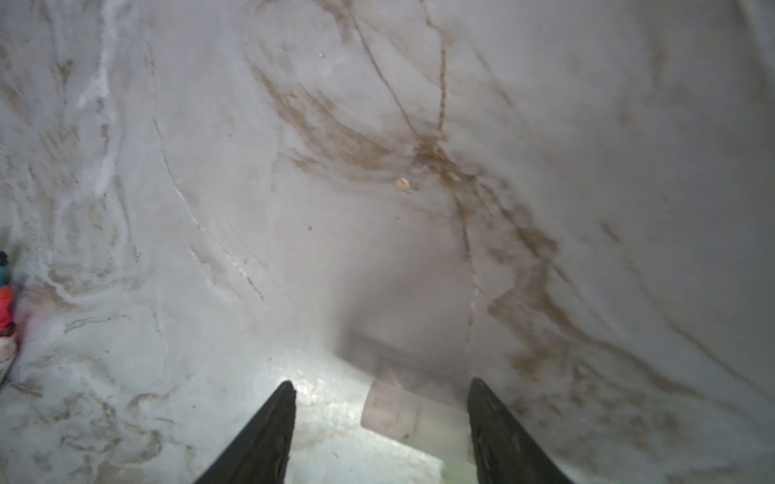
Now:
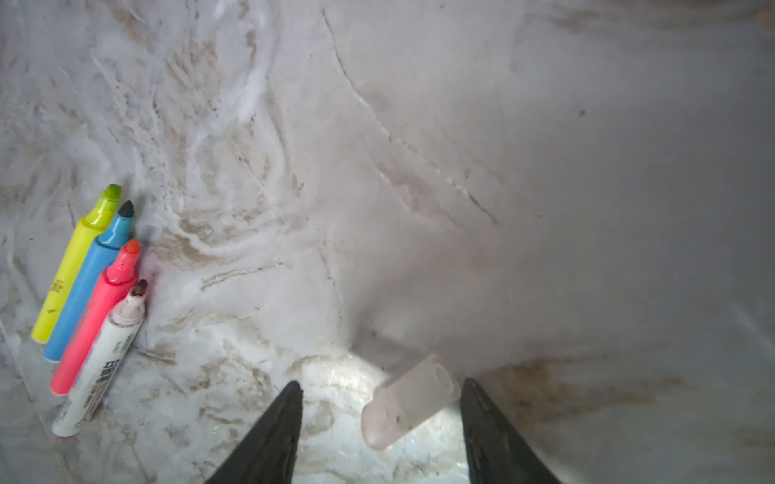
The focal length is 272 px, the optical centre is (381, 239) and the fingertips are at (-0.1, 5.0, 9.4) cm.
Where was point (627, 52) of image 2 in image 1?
[333, 191]
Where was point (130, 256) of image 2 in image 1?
[2, 300]
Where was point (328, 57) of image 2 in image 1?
[158, 156]
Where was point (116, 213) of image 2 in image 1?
out of view
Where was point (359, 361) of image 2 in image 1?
[178, 400]
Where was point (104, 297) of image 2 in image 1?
out of view
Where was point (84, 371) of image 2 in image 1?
out of view
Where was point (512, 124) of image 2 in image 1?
[271, 229]
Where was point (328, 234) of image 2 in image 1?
[157, 295]
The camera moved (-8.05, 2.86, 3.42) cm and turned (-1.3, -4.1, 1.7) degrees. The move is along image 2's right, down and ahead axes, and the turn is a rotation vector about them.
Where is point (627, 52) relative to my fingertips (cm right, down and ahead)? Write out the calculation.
In image 1: (333, 191)
Lens distortion: small
Corrected for the turn = (333, 191) rotated by (1.3, 4.1, -1.7) degrees = (351, 186)
Shift in x = 351 - 627 = -276 px
Pixels from centre = 351 - 381 = -30 px
Depth = (focal length * move right - pixels from centre * move ahead) / shift = (272 * (-8.05) - (-30) * 3.42) / (-276) = (-2189.6 - (-102.6)) / (-276) = -2087 / (-276) = 7.6 cm
Right of the camera ~ 6.8 cm
Down from the camera ~ -4.9 cm
From the fingertips = (right, down, depth) - fingertips = (6.8, -4.9, 7.6) - (-0.1, 5.0, 9.4) = (6.9, -9.9, -1.8) cm
Between the fingers? no
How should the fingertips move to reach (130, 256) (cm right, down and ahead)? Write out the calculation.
In image 1: (2, 300)
Lens distortion: small
Corrected for the turn = (2, 300) rotated by (1.3, 4.1, -1.7) degrees = (57, 298)
Shift in x = 57 - 130 = -73 px
Pixels from centre = 57 - 381 = -324 px
Depth = (focal length * move right - pixels from centre * move ahead) / shift = (272 * (-8.05) - (-324) * 3.42) / (-73) = (-2189.6 - (-1108.08)) / (-73) = -1081.52 / (-73) = 14.8 cm
Right of the camera = (x - centre x) * depth / focal length = (130 - 381) * 14.8 / 272 = -13.7 cm
Down from the camera = (y - centre y) * depth / focal length = (256 - 239) * 14.8 / 272 = 0.9 cm
From the fingertips = (right, down, depth) - fingertips = (-13.7, 0.9, 14.8) - (-0.1, 5.0, 9.4) = (-13.6, -4.1, 5.4) cm
Between the fingers? no
